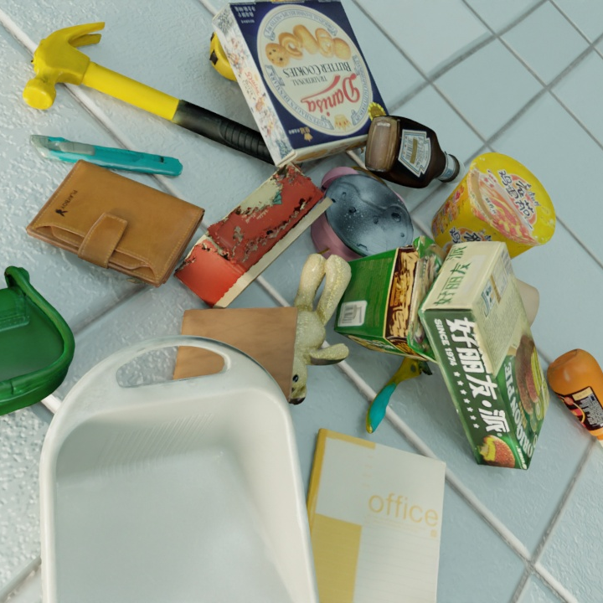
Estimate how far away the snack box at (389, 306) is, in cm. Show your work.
Edge pixels: (421, 235), (420, 360)
Physical size parallel to the image plane ~ 13.3 cm
Size in the image = sqrt((421 - 420)**2 + (360 - 235)**2) = 125 px
Focal length ~ 770 px
Distance from the camera = focal length * physical size / size in the image = 770 * 13.3 / 125 = 81.9 cm
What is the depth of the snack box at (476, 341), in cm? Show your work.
Edge pixels: (450, 248), (529, 465)
Physical size parallel to the image plane ~ 24.8 cm
Size in the image = sqrt((529 - 450)**2 + (465 - 248)**2) = 231 px
Distance from the camera = focal length * physical size / size in the image = 770 * 24.8 / 231 = 82.7 cm
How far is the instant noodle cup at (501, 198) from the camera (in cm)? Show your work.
Edge pixels: (432, 218), (556, 218)
Physical size parallel to the image plane ~ 16.1 cm
Size in the image = 556 - 432 = 124 px
Distance from the camera = focal length * physical size / size in the image = 770 * 16.1 / 124 = 100.0 cm
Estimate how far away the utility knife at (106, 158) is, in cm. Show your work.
Edge pixels: (33, 144), (182, 169)
Physical size parallel to the image plane ~ 15.5 cm
Size in the image = sqrt((182 - 33)**2 + (169 - 144)**2) = 151 px
Distance from the camera = focal length * physical size / size in the image = 770 * 15.5 / 151 = 79.0 cm
